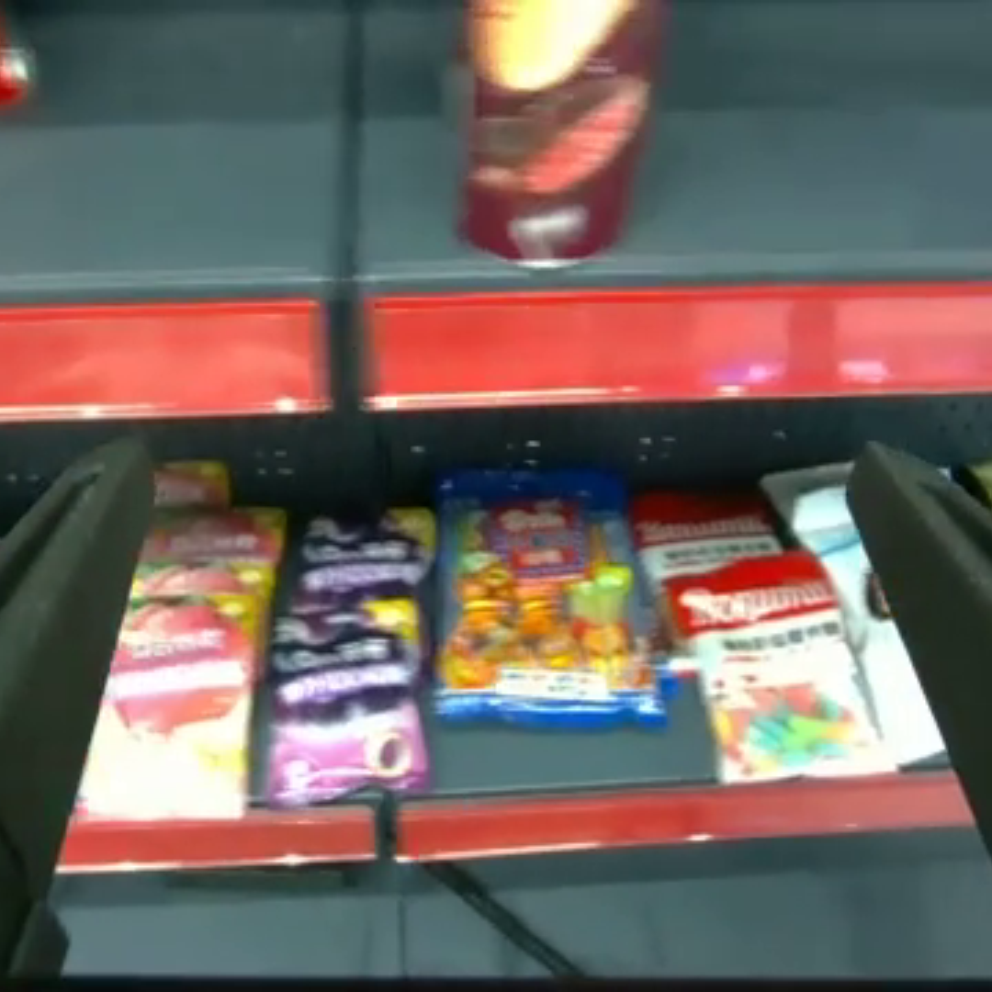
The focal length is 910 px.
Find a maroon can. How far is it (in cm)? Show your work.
Pixel: (558, 125)
Edges: (466, 128), (642, 133)
Span in pixels = √((642 - 466)² + (133 - 128)²) = 176 px
Actual span ≈ 5.8 cm
Distance from the camera = focal length · actual span / span in pixels = 910 · 5.8 / 176 = 30.0 cm
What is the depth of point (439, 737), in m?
0.649
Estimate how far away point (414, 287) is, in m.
0.323
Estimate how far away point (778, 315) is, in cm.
32.6
